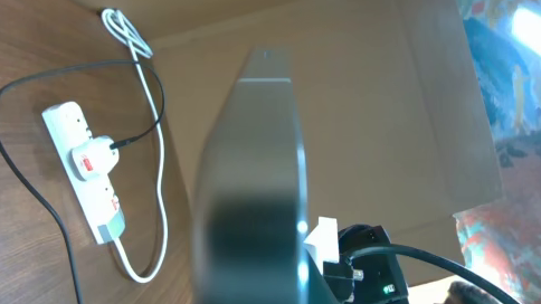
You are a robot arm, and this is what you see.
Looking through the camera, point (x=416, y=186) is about 903 millimetres away.
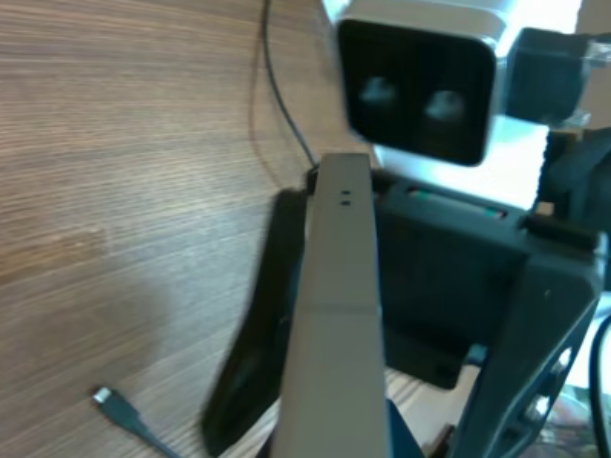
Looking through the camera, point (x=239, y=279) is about 379 millimetres away.
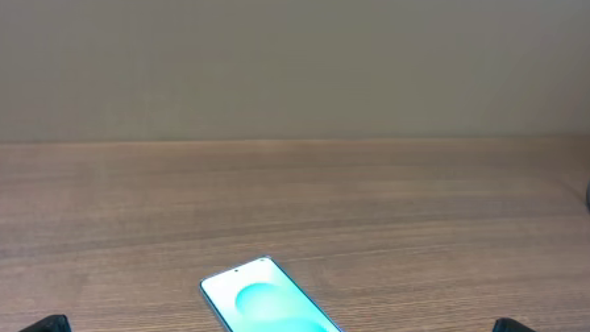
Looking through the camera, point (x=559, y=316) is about 340 millimetres away.
